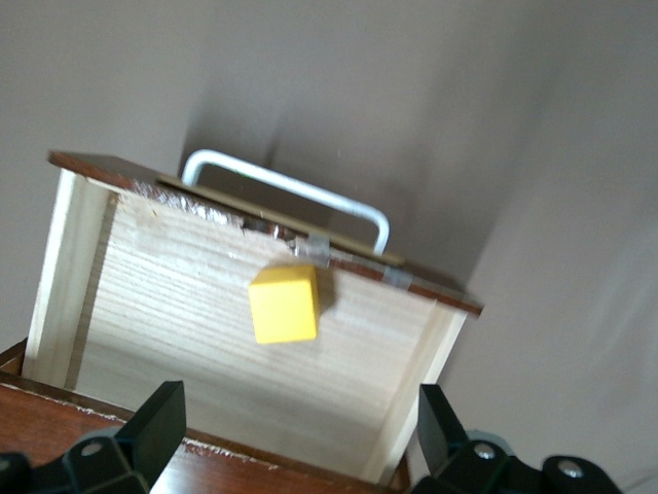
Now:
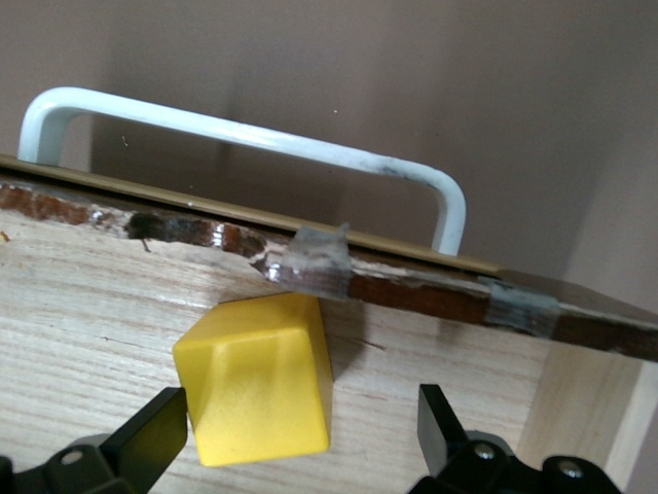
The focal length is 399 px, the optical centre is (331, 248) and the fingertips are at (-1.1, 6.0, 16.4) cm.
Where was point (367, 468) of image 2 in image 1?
[330, 360]
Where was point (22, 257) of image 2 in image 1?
[161, 224]
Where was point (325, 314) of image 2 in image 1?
[318, 276]
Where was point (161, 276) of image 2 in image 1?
[233, 243]
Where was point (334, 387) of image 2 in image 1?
[321, 316]
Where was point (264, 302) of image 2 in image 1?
[291, 266]
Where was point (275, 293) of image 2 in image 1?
[296, 263]
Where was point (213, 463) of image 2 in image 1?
[262, 342]
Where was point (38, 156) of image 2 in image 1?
[192, 183]
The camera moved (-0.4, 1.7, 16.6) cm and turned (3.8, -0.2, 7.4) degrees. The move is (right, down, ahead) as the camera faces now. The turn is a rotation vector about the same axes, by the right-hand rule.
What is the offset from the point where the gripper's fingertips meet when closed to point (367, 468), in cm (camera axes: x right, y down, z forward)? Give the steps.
Match in image 1: (330, 360)
Lens distortion: small
Without the rotation = (330, 360) rotated by (-3.8, 0.2, -7.4) degrees = (348, 388)
Disparity in y = 388 - 468 = -80 px
Pixels from centre = 388 - 248 = 140 px
Depth = (focal length * move down - pixels from centre * move ahead) / disparity = (399 * 1.7 - 140 * 16.6) / (-80) = (678.3 - 2324) / (-80) = -1645.7 / (-80) = 20.6 cm
Right of the camera = (x - centre x) * depth / focal length = (367 - 331) * 20.6 / 399 = 1.9 cm
Down from the camera = (y - centre y) * depth / focal length = (468 - 248) * 20.6 / 399 = 11.4 cm
Offset = (right, down, depth) - fingertips = (1.9, 11.4, 20.6) - (-1.1, 6.0, 16.4) = (3.0, 5.4, 4.2) cm
Between the fingers? no
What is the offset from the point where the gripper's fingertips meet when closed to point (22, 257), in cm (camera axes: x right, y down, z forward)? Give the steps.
Match in image 1: (161, 224)
Lens distortion: small
Without the rotation = (161, 224) rotated by (-3.8, 0.2, -7.4) degrees = (163, 272)
Disparity in x = 163 - 22 = 141 px
Pixels from centre = 163 - 331 = -168 px
Depth = (focal length * move right - pixels from centre * move ahead) / disparity = (399 * (-0.4) - (-168) * 16.6) / 141 = (-159.6 - (-2788.8)) / 141 = 2629.2 / 141 = 18.6 cm
Right of the camera ≈ -14.6 cm
Down from the camera ≈ 0.4 cm
Offset = (right, down, depth) - fingertips = (-14.6, 0.4, 18.6) - (-1.1, 6.0, 16.4) = (-13.5, -5.6, 2.2) cm
Between the fingers? no
